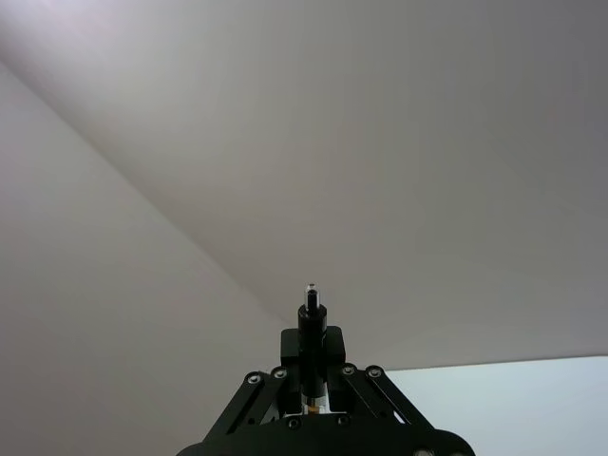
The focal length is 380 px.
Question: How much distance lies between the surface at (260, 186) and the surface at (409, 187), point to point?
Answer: 0.227 meters

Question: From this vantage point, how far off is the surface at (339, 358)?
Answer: 0.153 meters

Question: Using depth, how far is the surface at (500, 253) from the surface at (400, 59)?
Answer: 0.226 meters

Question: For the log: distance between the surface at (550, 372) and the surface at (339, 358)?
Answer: 0.420 meters

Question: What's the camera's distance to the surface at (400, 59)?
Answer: 0.310 meters

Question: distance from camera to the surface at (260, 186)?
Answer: 0.543 meters

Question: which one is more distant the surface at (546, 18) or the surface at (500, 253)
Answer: the surface at (500, 253)

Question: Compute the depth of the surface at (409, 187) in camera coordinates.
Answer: 0.398 meters

